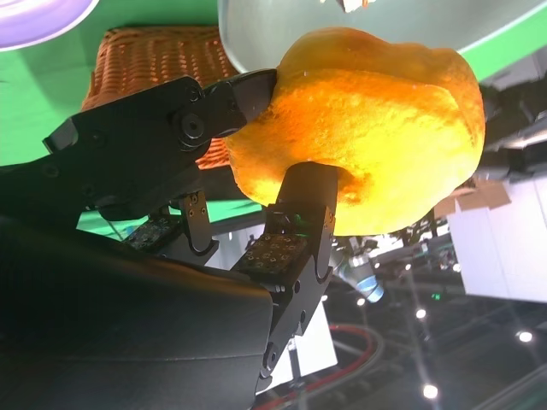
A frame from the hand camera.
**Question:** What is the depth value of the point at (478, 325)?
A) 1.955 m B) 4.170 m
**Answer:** B)

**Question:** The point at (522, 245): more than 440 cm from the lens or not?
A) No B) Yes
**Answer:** A)

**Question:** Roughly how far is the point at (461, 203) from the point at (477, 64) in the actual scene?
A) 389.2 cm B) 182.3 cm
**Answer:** B)

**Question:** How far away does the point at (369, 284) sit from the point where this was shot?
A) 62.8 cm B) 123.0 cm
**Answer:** B)

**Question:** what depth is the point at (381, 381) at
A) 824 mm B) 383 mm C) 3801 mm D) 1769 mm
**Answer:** C)

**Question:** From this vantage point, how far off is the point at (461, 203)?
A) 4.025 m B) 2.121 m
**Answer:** B)

